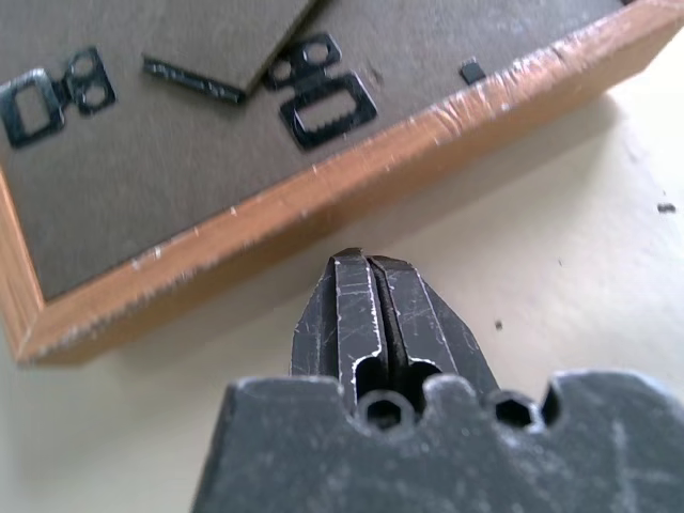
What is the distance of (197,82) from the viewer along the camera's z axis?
0.108 m

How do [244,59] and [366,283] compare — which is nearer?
[366,283]

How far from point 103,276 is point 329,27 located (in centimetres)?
8.5

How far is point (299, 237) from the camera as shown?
10.5 centimetres

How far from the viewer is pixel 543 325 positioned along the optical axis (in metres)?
0.106

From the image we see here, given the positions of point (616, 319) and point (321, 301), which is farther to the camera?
point (616, 319)

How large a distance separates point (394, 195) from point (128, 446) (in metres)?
0.094

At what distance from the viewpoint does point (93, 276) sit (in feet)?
0.309

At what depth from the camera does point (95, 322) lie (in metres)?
0.089

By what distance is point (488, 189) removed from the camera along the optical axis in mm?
118

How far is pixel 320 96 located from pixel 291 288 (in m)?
0.049

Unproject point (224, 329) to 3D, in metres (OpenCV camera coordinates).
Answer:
(-0.030, 0.020, 0.114)

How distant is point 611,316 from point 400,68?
0.082 metres

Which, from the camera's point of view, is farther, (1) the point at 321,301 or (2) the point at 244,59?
(2) the point at 244,59

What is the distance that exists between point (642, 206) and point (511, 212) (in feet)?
0.115

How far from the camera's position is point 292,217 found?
0.093 m

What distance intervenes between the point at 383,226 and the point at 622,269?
6.3 centimetres

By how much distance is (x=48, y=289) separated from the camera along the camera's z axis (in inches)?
3.79

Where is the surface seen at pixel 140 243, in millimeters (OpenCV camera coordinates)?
(-45, -3, 96)

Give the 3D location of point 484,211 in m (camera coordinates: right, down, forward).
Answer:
(0.041, -0.013, 0.117)

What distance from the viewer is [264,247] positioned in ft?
0.320
